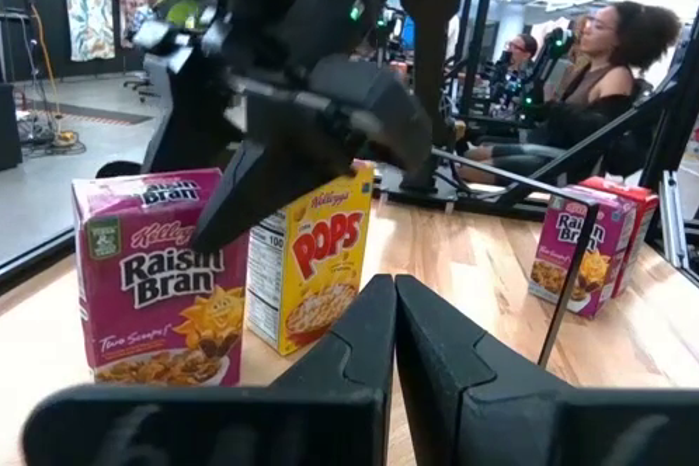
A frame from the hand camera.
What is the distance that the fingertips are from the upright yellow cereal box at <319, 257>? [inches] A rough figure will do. 8 in
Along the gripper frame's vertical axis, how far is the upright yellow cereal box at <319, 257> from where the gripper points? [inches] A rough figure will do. down 3 in
